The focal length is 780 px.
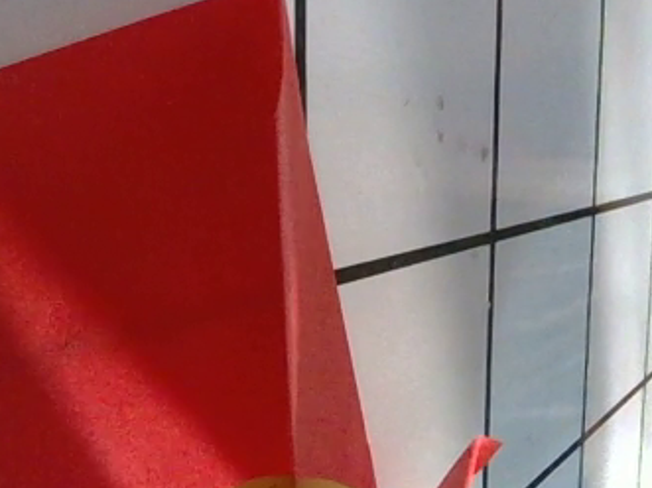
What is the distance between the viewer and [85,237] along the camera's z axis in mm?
122

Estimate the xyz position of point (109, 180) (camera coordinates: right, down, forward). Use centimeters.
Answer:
(-3.5, -1.0, 12.5)

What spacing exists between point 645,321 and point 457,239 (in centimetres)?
23.0

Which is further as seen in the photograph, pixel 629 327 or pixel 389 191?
pixel 629 327

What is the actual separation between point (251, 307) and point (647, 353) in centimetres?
33.7

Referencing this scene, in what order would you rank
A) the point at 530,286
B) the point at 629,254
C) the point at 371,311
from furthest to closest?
the point at 629,254, the point at 530,286, the point at 371,311

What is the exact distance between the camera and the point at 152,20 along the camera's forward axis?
0.428 feet

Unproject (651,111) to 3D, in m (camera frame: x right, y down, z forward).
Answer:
(0.159, -0.065, 0.391)

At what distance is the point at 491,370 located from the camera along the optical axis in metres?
0.261

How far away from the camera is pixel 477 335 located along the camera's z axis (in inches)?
9.85

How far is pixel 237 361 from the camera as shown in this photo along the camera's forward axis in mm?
149

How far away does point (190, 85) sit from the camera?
137 millimetres

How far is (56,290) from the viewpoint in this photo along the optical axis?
0.118 metres

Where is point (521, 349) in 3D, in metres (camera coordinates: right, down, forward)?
(0.069, 0.037, 0.281)

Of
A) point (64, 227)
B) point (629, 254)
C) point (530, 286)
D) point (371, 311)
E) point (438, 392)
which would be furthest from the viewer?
point (629, 254)

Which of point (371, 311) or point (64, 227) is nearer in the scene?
point (64, 227)

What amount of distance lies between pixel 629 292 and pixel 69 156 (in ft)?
1.086

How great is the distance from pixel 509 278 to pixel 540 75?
7.1 cm

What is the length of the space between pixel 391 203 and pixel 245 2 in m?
0.071

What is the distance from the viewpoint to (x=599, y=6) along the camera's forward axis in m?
0.318

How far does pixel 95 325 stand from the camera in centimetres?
12.4

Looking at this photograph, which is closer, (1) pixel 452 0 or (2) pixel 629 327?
(1) pixel 452 0

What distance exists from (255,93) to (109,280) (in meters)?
0.047
